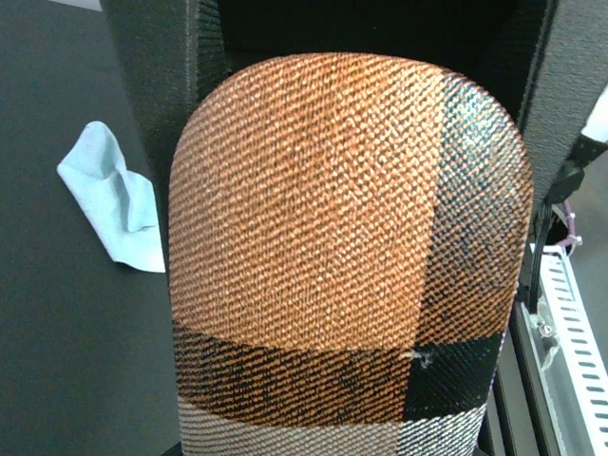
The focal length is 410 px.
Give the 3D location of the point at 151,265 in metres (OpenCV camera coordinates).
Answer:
(-0.125, 0.031, 0.347)

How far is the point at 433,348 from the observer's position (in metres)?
0.07

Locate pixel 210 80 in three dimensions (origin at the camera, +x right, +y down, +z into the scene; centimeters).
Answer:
(-1.7, -2.7, 7.6)

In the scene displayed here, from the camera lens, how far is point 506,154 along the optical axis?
0.06 m

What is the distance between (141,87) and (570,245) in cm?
49.0

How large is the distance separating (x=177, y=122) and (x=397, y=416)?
0.06m

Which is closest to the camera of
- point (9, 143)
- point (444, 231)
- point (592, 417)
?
point (444, 231)

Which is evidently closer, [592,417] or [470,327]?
[470,327]

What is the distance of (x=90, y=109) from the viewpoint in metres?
0.44

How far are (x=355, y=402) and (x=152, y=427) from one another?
259 millimetres

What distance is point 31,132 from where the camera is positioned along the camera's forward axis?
41.1 cm

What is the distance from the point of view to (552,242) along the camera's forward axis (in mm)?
441

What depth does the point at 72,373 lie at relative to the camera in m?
0.29

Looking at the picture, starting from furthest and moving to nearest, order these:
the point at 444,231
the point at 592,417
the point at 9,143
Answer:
1. the point at 9,143
2. the point at 592,417
3. the point at 444,231

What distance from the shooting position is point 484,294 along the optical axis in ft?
0.22

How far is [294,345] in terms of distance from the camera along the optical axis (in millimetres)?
66

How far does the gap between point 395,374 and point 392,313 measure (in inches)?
0.43

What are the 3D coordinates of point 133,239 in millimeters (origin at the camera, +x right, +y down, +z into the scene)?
(-143, 10, 355)

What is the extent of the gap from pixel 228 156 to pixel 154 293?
301 mm

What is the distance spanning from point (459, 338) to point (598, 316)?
42.5cm

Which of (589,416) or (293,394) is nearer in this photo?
(293,394)

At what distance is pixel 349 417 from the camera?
0.07 meters

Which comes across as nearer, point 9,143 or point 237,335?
point 237,335
